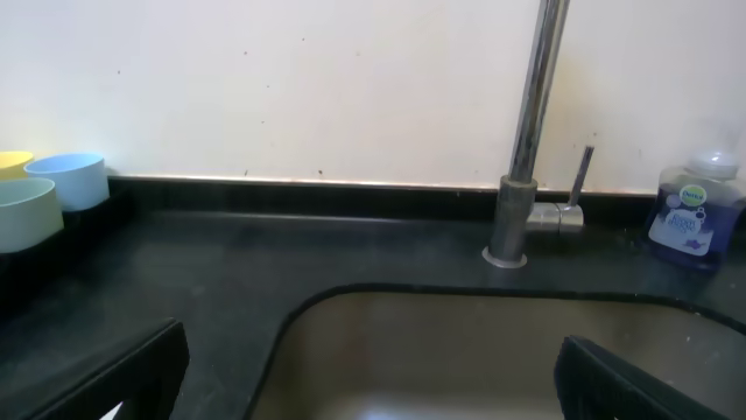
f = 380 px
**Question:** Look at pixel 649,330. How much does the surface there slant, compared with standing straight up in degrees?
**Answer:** 17

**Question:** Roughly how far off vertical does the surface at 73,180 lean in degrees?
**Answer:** 6

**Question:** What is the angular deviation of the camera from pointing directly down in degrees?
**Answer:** 63

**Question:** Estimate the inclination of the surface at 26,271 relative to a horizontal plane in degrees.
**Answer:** 90

